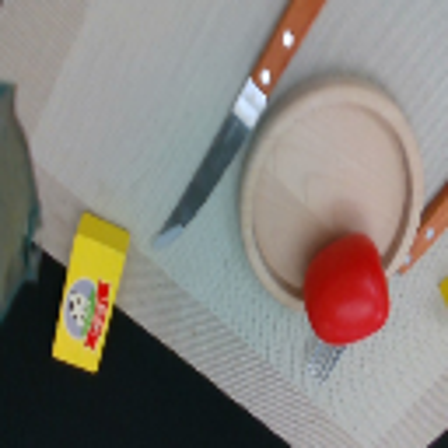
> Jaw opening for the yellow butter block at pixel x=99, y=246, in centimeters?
3.3
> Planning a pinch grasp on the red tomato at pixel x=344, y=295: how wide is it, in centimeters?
5.0
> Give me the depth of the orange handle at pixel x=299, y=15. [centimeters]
25.2
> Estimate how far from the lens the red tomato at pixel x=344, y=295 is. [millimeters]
272
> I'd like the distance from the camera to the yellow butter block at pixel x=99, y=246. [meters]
0.289
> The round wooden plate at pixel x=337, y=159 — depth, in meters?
0.290
